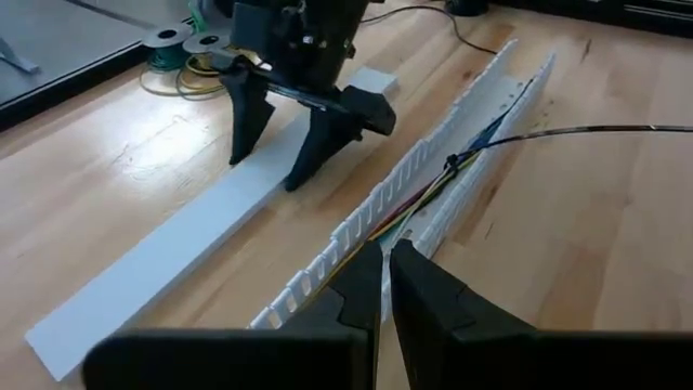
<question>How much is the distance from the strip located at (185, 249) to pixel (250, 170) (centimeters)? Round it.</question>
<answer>approx 9 centimeters</answer>
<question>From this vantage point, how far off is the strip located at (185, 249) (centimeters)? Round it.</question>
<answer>It's roughly 27 centimeters from the lens.</answer>
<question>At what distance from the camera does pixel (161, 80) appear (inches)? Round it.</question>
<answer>Looks like 18 inches.</answer>
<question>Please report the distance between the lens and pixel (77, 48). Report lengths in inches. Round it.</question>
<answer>98 inches.</answer>
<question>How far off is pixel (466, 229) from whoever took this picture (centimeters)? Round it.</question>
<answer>The camera is 28 centimeters from pixel (466, 229).</answer>
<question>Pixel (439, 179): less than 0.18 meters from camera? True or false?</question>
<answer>False.</answer>
